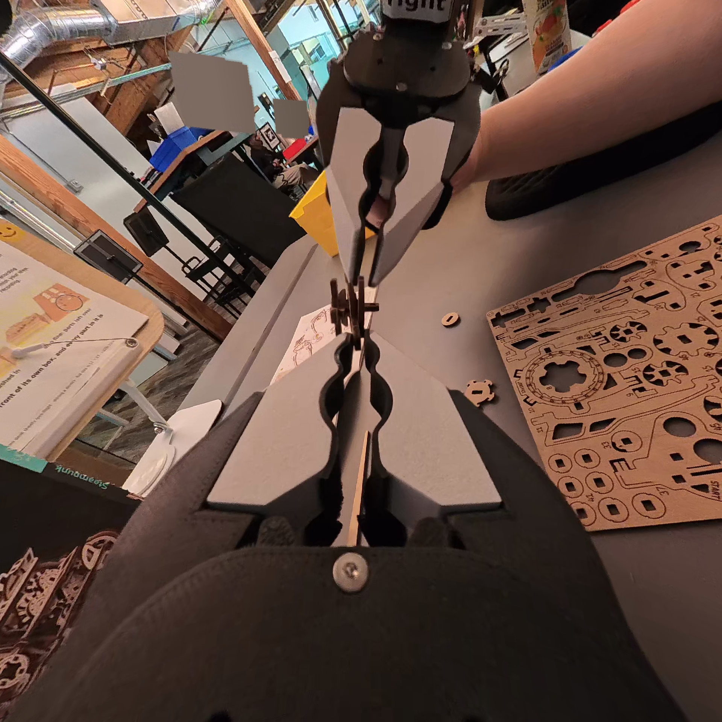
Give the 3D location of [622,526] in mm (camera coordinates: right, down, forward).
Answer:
(111, 70, 129)

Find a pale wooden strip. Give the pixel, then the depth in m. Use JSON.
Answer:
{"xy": [361, 488], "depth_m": 0.213}

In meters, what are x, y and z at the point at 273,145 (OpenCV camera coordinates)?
(-1.244, -3.063, 4.310)

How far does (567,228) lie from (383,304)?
189mm

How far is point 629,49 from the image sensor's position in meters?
0.22

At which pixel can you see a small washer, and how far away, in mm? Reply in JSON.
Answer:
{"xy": [450, 320], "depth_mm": 273}

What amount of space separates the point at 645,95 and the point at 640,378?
23.2 centimetres

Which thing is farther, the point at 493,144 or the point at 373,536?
the point at 493,144

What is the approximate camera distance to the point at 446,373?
9.46 inches

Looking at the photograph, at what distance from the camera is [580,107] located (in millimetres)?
240

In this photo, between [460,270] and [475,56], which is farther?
[475,56]

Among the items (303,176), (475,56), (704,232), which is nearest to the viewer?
(704,232)

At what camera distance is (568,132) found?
250 mm

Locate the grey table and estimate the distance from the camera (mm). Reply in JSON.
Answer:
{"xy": [488, 266], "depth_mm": 294}

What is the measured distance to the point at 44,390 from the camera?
0.973 feet

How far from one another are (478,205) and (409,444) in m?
0.40

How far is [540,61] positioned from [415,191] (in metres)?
0.80

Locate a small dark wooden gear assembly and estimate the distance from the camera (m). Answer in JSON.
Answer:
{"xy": [348, 308], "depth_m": 0.145}

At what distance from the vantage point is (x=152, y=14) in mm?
3582

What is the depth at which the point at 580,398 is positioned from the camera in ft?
0.56

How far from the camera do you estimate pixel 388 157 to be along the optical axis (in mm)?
196

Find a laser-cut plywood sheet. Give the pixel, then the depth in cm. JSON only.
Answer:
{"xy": [625, 390], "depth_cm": 16.1}
